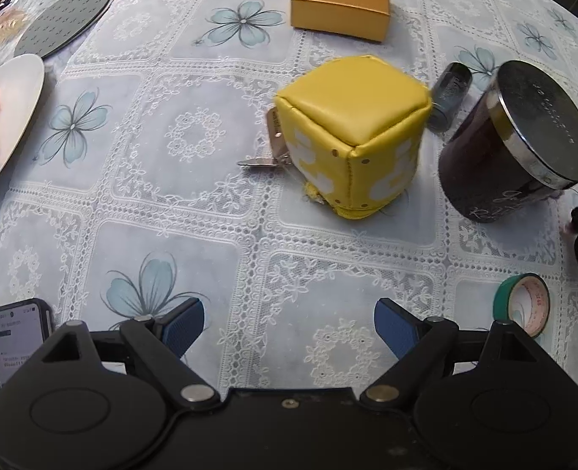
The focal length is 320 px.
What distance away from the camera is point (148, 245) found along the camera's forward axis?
0.202 metres

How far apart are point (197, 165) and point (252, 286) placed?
0.094 m

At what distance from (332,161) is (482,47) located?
0.932ft

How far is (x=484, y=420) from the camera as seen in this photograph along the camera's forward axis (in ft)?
0.150

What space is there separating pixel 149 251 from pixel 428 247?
0.190 meters

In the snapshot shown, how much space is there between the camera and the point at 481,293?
0.195m

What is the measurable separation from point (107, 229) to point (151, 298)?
0.062 meters

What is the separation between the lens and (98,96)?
23.5cm

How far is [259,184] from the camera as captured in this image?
0.698ft

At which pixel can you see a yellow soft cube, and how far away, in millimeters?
(351,141), 133 millimeters

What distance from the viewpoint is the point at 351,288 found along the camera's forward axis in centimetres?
19.6

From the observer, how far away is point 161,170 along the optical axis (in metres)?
0.216

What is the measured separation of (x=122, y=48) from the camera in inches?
9.88

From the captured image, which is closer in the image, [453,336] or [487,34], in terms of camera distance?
[453,336]

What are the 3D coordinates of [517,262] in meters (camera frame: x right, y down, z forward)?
(0.178, 0.023, 0.200)

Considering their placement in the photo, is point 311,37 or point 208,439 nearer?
point 208,439

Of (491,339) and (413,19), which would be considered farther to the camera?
(413,19)

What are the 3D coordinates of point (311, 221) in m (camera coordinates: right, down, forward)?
(0.015, -0.009, 0.206)
